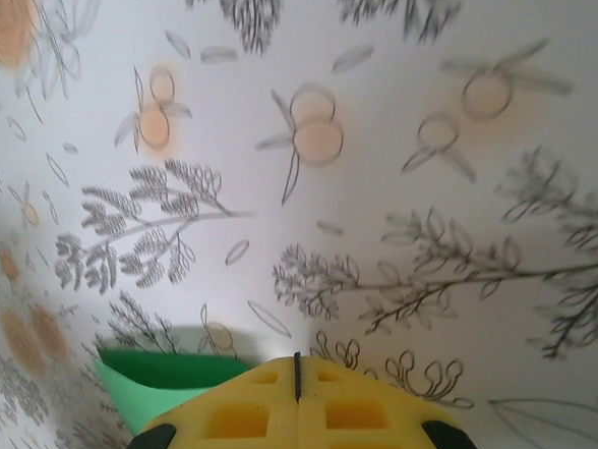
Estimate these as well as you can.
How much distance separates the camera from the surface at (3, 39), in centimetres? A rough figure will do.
13 cm
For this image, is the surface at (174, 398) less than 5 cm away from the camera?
No
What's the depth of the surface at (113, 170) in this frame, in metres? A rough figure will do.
0.12 m
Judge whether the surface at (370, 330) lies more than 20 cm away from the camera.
No
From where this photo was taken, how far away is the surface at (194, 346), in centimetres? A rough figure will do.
12 cm
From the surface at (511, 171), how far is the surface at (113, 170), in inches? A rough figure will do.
4 in
